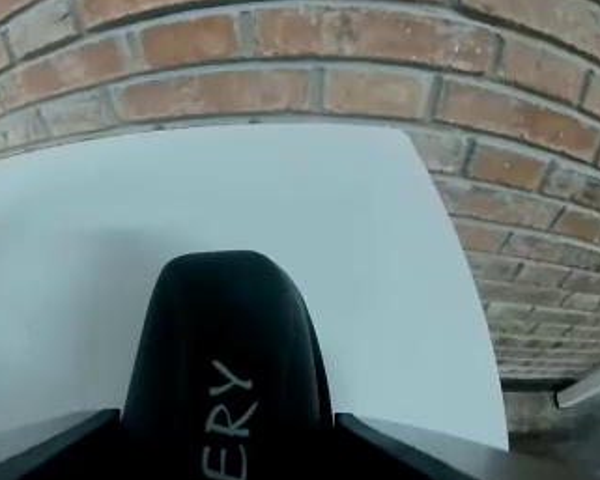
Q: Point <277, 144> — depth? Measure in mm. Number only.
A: 279
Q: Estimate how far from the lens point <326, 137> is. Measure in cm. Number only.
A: 29.1
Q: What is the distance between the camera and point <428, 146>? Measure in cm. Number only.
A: 32.7
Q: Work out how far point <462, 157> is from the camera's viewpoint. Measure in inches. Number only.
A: 13.1
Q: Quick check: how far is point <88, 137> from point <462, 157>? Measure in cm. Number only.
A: 47.3
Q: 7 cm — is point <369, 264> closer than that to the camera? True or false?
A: false
